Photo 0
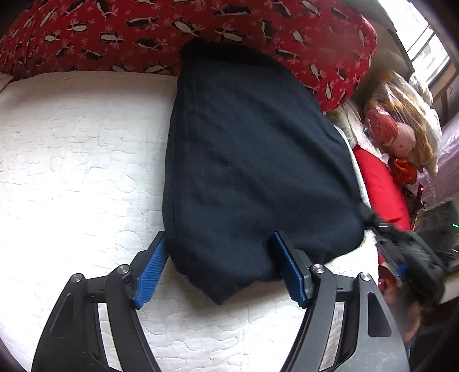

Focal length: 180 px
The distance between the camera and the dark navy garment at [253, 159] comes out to 5.2 inches.
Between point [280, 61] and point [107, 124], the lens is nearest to point [107, 124].
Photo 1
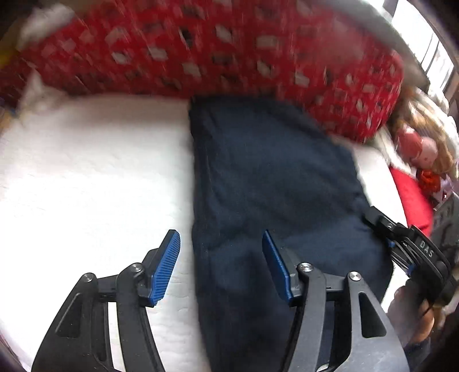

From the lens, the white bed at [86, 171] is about 7.6 inches away.
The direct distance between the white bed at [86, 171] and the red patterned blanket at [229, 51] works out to 12.1 inches.
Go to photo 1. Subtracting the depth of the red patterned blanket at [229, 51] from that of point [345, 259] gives -5.1 inches.
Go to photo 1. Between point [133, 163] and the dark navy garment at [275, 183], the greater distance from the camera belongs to point [133, 163].
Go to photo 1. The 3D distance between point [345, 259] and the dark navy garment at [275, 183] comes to 3.9 inches.
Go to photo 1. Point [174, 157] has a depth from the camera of 9.1 inches.
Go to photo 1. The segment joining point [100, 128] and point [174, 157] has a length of 6.3 inches.
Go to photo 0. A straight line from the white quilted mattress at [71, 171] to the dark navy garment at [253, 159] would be 6.5 inches long.
